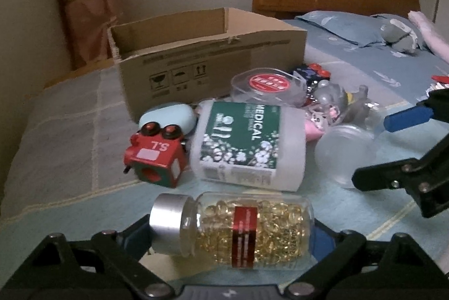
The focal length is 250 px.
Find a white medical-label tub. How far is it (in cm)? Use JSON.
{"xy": [249, 146], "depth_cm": 17.1}
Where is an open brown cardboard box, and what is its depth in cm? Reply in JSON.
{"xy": [213, 51], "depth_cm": 24.8}
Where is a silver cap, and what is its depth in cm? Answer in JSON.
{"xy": [171, 224], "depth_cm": 12.3}
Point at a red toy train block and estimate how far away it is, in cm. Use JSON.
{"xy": [155, 156], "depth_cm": 18.4}
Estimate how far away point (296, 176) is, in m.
0.164
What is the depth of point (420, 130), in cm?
26.2
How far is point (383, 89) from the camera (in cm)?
34.1
